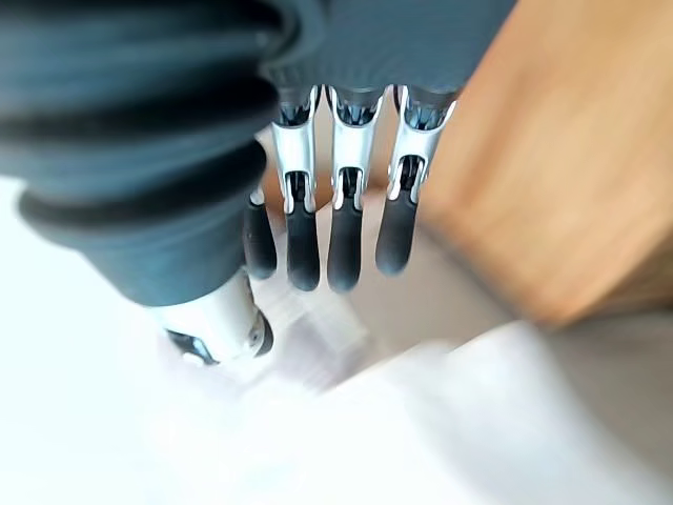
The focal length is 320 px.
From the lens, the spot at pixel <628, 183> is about 0.211 m away.
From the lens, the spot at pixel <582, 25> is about 0.192 m away.
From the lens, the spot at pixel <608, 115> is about 0.204 m away.
